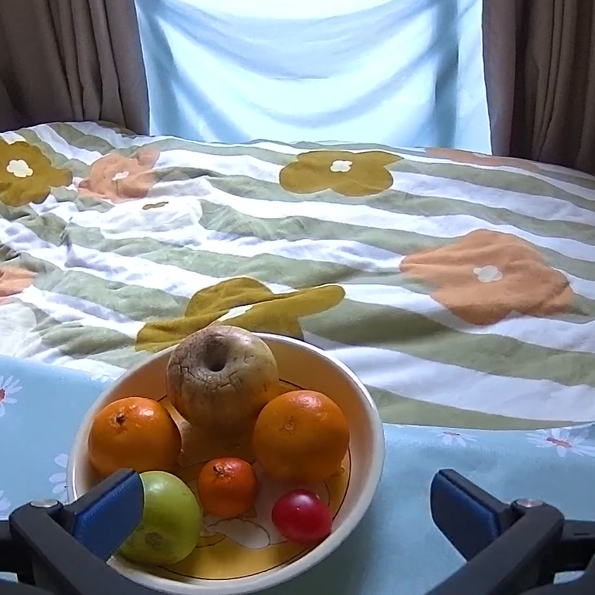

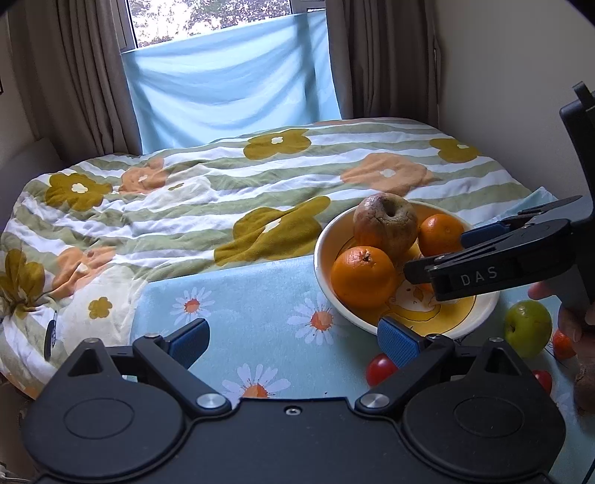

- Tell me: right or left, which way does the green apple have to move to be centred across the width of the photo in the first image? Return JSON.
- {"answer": "right"}
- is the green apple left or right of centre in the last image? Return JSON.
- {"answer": "right"}
